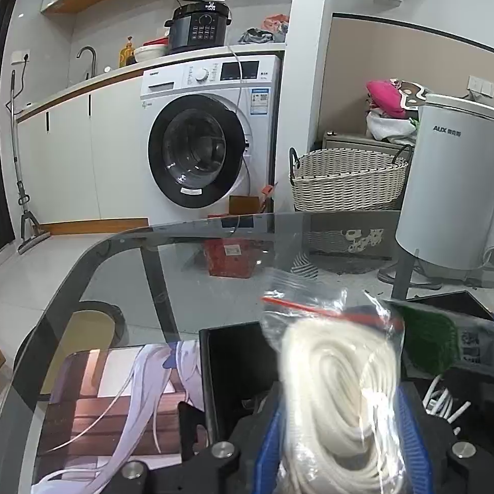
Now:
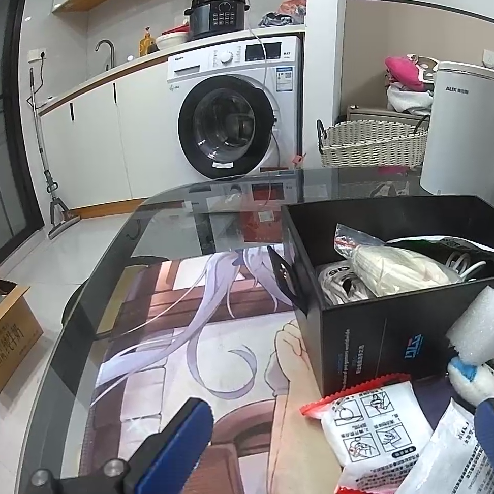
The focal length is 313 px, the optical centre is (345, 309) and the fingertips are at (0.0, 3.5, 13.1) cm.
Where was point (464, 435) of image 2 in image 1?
out of view
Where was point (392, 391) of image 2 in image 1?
out of view
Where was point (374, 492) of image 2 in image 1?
out of view
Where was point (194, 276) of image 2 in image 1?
[120, 380]
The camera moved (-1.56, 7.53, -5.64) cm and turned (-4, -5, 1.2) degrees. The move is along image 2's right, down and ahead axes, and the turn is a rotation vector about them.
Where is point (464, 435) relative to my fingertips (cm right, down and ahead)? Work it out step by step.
Match in image 1: out of view, so can't triangulate
Depth ≈ 13.8 cm
Right of the camera ≈ 5.9 cm
Down from the camera ≈ 6.2 cm
From the fingertips = (right, down, depth) - fingertips = (5.9, 6.2, 13.8) - (0.0, 3.5, 13.1) = (5.9, 2.7, 0.7) cm
Would closing now pinch that exact spot? no
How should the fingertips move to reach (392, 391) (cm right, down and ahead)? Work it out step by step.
Match in image 1: out of view, so can't triangulate
Depth ≈ 15.9 cm
Right of the camera ≈ 2.5 cm
Down from the camera ≈ 4.3 cm
From the fingertips = (right, down, depth) - fingertips = (2.5, 4.3, 15.9) - (0.0, 3.5, 13.1) = (2.5, 0.8, 2.8) cm
Would closing now pinch that exact spot? no
